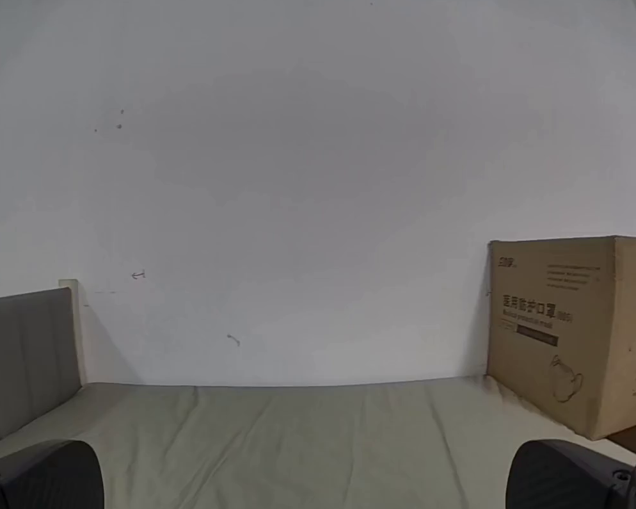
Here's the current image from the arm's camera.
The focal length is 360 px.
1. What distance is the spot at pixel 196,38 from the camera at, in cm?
118 centimeters.
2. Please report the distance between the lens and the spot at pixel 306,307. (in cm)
121 centimeters.
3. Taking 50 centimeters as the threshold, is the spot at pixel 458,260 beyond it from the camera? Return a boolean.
True
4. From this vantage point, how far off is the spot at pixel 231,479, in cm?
61 centimeters.
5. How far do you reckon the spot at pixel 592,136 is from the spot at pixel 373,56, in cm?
107 centimeters.
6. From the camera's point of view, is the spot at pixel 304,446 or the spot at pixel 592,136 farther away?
The spot at pixel 592,136.
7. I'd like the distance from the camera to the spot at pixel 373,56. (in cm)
124 centimeters.
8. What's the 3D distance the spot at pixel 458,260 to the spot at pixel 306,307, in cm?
57 centimeters.
